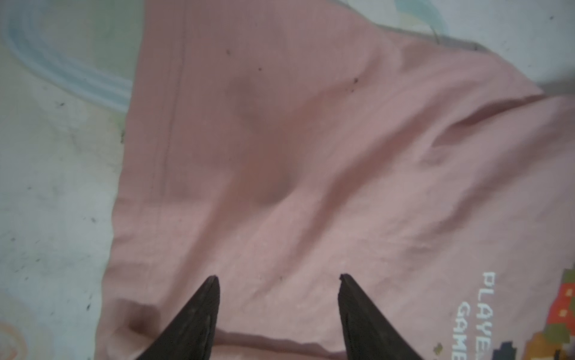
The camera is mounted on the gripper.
Q: Can you estimate how far pixel x=297, y=229 is from pixel x=93, y=151? (in cm)
A: 13.6 cm
Q: Guess how far pixel x=93, y=151 is from the lens. (in cm)
A: 12.2 cm
Q: What's the z-distance of pixel x=212, y=76 from the camera? (in cm)
A: 12.6 cm
Q: distance from pixel x=224, y=144 to pixel x=179, y=300? (in cm)
A: 10.4 cm
